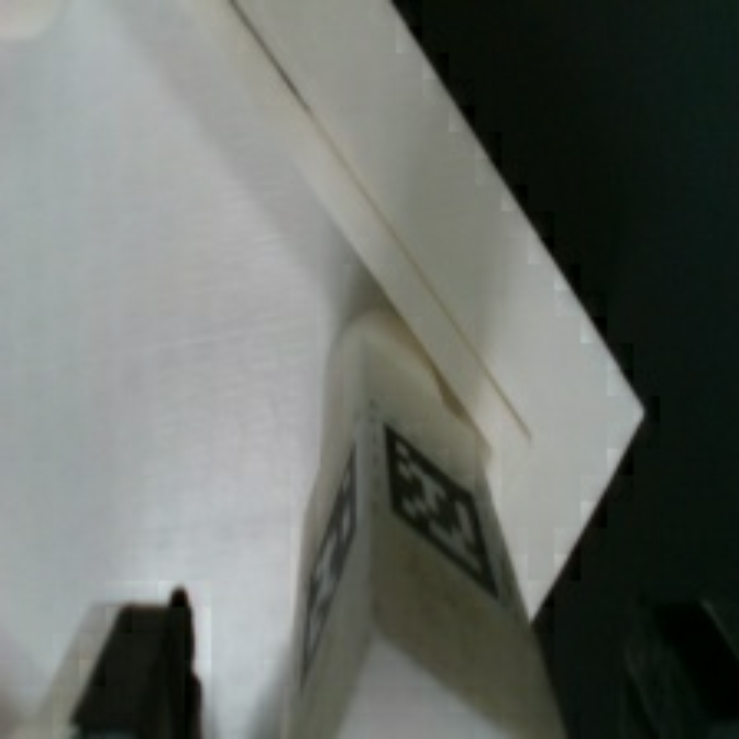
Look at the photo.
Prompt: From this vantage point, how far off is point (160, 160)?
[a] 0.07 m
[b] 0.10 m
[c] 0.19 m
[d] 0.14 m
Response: [d]

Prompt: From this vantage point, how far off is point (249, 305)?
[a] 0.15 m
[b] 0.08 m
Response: [a]

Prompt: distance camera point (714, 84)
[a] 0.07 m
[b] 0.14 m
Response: [b]

